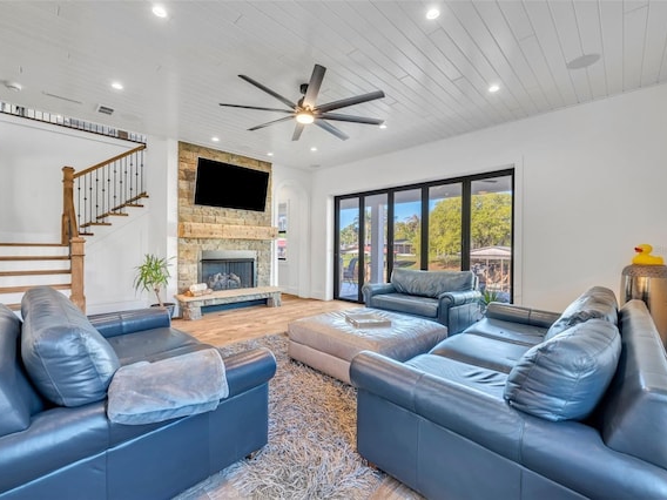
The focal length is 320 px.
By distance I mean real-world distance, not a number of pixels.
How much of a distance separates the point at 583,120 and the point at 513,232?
1.53 metres

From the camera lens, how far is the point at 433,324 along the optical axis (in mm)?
3101

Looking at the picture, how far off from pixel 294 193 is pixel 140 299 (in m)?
3.97

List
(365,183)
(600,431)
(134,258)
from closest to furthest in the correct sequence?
1. (600,431)
2. (134,258)
3. (365,183)

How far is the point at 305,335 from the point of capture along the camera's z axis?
2.98m

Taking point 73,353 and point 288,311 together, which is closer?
point 73,353

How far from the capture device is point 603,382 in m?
1.20

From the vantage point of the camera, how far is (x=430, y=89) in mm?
3614

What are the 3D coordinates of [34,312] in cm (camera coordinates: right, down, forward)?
(-139, 29, 145)

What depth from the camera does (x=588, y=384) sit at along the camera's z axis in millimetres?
1171

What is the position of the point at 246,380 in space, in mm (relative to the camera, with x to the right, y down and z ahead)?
(-442, 657, 1610)

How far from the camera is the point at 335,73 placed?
3.19m

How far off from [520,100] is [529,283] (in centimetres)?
231

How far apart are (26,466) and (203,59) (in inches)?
123

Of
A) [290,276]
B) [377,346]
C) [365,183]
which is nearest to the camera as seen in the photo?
[377,346]

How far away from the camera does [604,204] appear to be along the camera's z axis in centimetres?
389

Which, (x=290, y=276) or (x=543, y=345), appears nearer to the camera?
(x=543, y=345)

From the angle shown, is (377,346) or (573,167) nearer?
(377,346)

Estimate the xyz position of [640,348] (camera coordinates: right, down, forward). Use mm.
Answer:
(1209, 387, 1327)

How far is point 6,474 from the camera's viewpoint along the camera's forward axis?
101 cm

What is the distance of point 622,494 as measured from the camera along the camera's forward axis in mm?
979

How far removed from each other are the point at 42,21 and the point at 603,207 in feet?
18.7

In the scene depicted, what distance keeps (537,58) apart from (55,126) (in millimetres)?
6779
